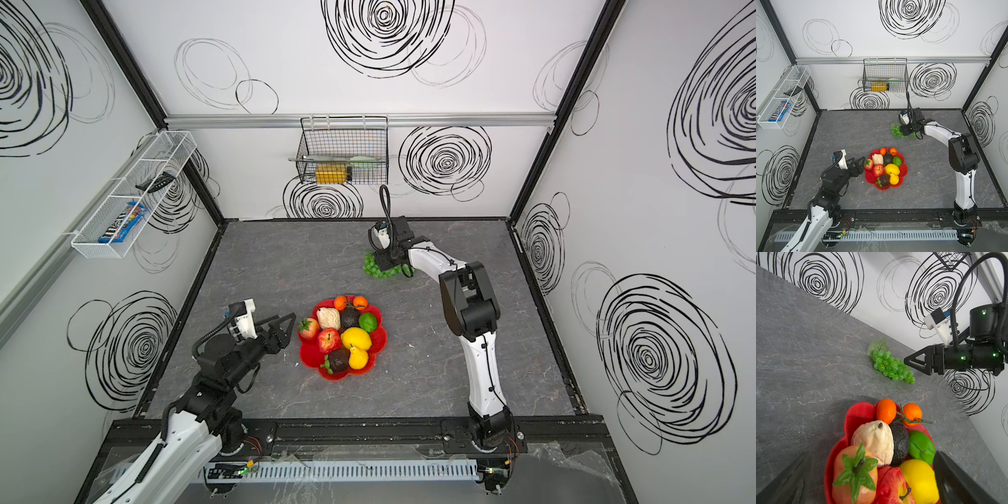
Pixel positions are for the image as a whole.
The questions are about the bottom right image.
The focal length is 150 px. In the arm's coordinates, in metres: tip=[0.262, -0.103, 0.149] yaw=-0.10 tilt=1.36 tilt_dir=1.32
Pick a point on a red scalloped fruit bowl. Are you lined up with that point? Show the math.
Red scalloped fruit bowl: at (855, 414)
Spot straight below the gripper: (796, 502)
Gap right in the picture ≈ 0.043 m
Gap up in the picture ≈ 0.104 m
Picture right, in the arm's axes = (cos(yaw), sin(yaw)) = (cos(-0.10), sin(-0.10)) = (0.995, -0.100)
Picture up, in the arm's axes = (-sin(yaw), cos(yaw)) = (0.100, 0.995)
Move = gap right * picture right + gap up * picture up = 0.043 * (0.995, -0.100) + 0.104 * (0.100, 0.995) = (0.053, 0.099) m
Goal = tip + move = (0.262, -0.103) + (0.053, 0.099) = (0.315, -0.004) m
Length of the move = sqrt(0.053^2 + 0.099^2) = 0.112 m
Lined up (within 0.02 m)? 0.112 >= 0.02, so no
